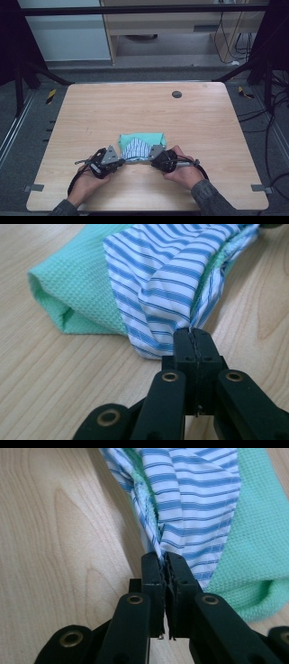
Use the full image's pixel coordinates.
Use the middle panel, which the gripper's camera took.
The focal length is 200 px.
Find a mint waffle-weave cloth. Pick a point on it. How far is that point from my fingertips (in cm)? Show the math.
Where the fingertips would meet: at (186, 337), depth ≈ 11.2 cm
Mint waffle-weave cloth: at (79, 293), depth ≈ 12.5 cm
Ahead = object depth - fingertip depth = 12.5 - 11.2 = 1.3 cm
Right of the fingertips ≈ -6.6 cm
Down from the fingertips ≈ -2.8 cm
Straight-line distance = sqrt(ahead^2 + right^2 + down^2) = sqrt(1.3^2 + (-6.6)^2 + (-2.8)^2) = 7.3 cm
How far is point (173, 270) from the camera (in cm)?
10.1
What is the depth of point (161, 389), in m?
0.066
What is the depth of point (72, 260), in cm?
12.9
